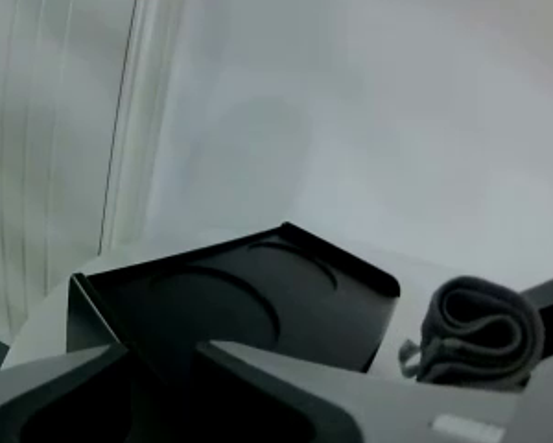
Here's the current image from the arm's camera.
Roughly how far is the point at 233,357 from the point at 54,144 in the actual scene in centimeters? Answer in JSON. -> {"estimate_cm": 64.7}
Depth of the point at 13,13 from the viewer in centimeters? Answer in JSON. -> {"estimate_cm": 35.0}
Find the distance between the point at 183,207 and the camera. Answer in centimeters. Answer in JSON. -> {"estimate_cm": 55.7}
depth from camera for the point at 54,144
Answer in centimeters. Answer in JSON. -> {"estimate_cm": 47.1}
